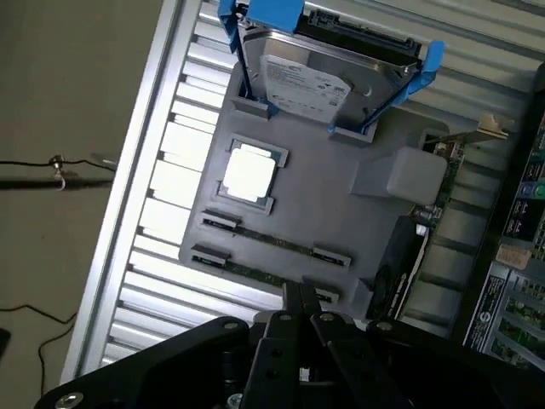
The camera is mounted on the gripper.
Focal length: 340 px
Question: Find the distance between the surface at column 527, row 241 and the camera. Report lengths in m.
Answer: The surface at column 527, row 241 sits about 0.283m away.

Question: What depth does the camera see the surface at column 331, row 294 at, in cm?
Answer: Close to 31.0cm.

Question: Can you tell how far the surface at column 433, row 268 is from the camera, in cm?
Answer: It's about 33.6cm away.

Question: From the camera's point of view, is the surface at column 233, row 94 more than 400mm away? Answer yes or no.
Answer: no

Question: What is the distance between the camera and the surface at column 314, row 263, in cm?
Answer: About 32.9cm.

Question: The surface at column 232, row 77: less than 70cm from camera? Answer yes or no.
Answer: yes

